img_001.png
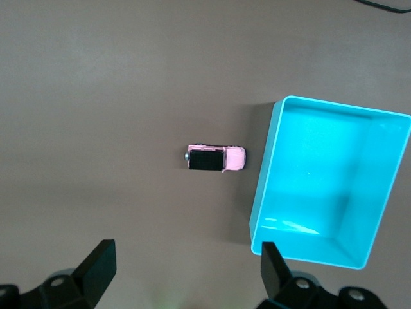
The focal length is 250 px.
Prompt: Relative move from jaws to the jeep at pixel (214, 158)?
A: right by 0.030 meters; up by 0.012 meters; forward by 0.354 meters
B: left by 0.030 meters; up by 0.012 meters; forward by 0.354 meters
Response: A

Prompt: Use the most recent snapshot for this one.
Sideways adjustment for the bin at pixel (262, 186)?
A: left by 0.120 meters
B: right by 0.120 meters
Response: B

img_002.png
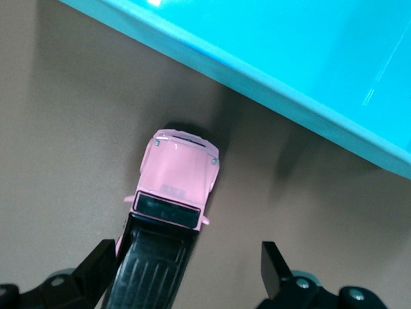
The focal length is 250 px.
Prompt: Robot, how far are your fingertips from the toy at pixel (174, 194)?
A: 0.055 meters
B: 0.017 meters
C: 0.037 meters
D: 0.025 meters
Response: C

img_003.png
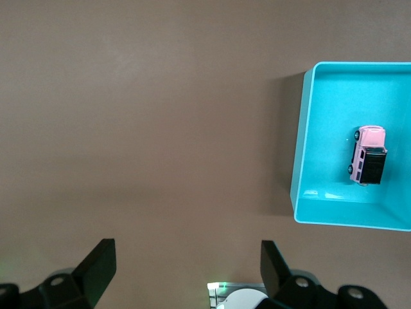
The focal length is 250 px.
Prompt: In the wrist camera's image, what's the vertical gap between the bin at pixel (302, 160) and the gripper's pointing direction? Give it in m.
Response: Up by 0.013 meters.

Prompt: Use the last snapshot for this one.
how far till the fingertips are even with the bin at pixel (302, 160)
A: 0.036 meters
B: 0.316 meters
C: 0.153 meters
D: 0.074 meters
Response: B

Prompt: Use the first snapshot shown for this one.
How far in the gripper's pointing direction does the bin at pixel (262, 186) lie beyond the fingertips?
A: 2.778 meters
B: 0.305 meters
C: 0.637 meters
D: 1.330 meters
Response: B

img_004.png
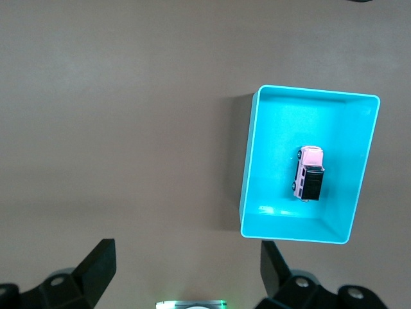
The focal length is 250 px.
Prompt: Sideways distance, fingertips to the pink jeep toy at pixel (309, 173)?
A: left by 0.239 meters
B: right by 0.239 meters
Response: B

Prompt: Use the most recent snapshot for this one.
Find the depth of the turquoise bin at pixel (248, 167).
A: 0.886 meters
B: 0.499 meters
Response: B

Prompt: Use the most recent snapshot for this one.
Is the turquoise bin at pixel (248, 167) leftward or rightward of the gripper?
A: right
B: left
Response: A

